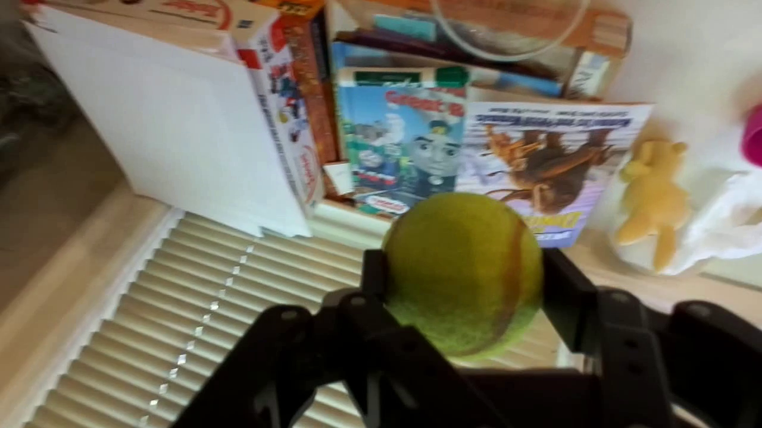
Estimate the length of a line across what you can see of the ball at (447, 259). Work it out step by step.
Real size ≈ 5.7 cm
Edges: (396, 220), (530, 322)
Apparent size = √((530 - 396)² + (322 - 220)²) = 168 px
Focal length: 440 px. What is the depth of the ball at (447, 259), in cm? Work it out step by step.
Depth = focal length · real size / apparent size = 440 · 5.7 / 168 = 14.9 cm
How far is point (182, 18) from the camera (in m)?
0.397
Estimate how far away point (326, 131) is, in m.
0.516
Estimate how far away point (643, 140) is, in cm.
44.0
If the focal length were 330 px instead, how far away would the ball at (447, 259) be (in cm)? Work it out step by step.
Depth = focal length · real size / apparent size = 330 · 5.7 / 168 = 11.2 cm
